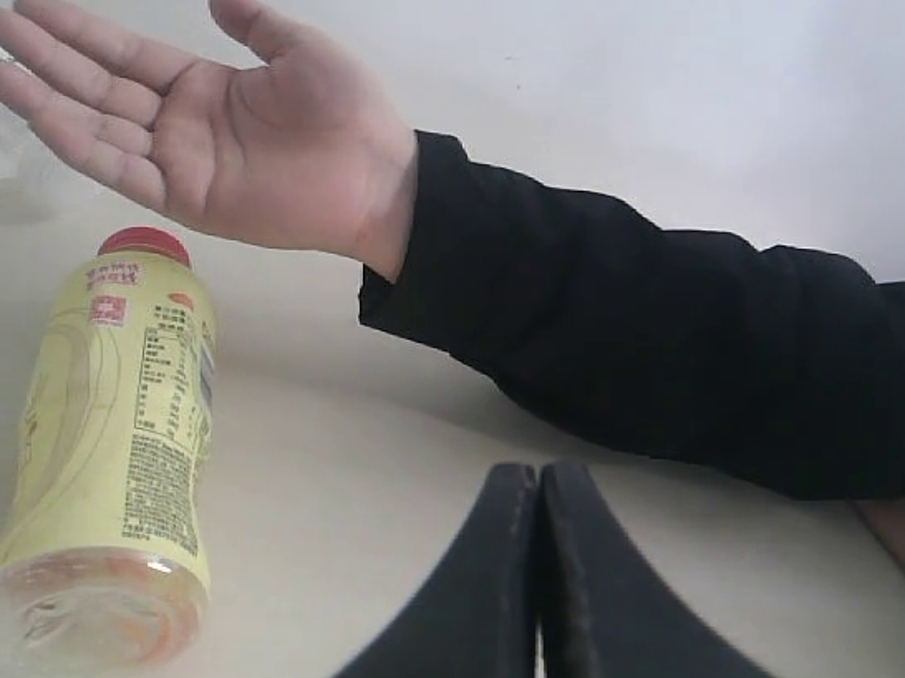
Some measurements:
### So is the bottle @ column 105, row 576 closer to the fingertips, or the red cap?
bottle

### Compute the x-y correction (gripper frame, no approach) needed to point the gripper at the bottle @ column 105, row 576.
left: 11.8 cm / down: 8.0 cm

